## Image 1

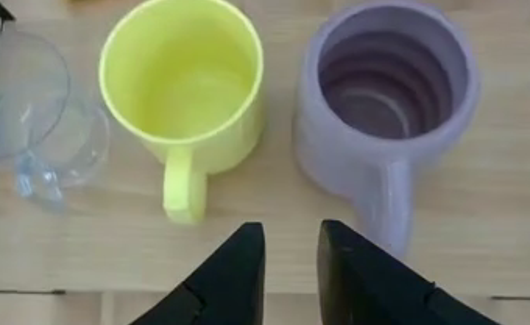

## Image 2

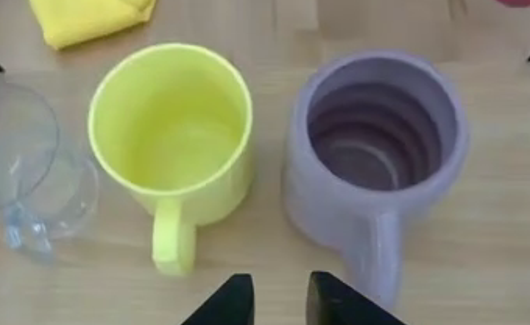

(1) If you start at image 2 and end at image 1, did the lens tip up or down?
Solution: Down.
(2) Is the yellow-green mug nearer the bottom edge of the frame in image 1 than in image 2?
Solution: No.
